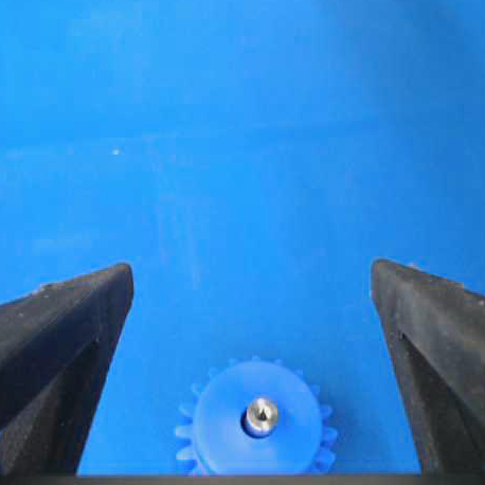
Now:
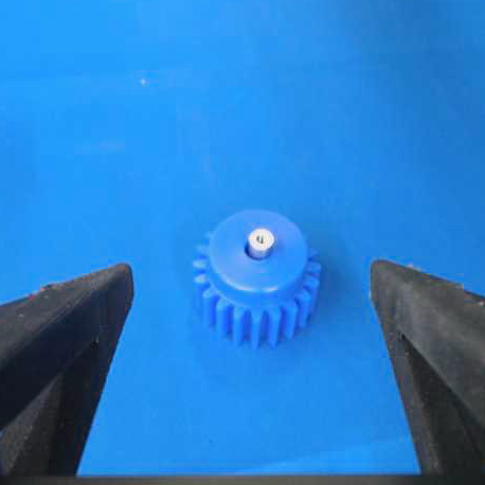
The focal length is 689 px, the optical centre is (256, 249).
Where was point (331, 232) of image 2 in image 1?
[346, 359]
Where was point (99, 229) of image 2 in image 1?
hidden
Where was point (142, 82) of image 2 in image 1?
[113, 153]
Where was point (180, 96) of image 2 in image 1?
[158, 173]
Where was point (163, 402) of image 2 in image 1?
out of view
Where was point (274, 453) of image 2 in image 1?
out of view
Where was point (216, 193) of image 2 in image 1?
[204, 307]
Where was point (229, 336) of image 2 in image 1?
out of view
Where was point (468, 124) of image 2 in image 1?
out of view
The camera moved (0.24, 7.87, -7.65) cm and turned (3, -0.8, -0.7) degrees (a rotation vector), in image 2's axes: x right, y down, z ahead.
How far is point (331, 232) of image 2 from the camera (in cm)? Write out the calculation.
Match in image 1: (346, 359)
Lens distortion: small
With the camera's turn undone = (346, 359) rotated by (-3, 0.8, 0.7) degrees = (355, 398)
Shift in y = 398 − 232 = 166 px
Pixels from centre = 398 − 249 = 149 px
Depth = (focal length × move down − pixels from centre × move ahead) / shift = (689 × 7.87 − 149 × (-7.65)) / 166 = (5422.43 − (-1139.85)) / 166 = 6562.28 / 166 = 39.5 cm
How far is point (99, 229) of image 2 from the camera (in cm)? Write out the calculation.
Match in image 1: hidden, so can't triangulate
Estimated depth ≈ 38.9 cm
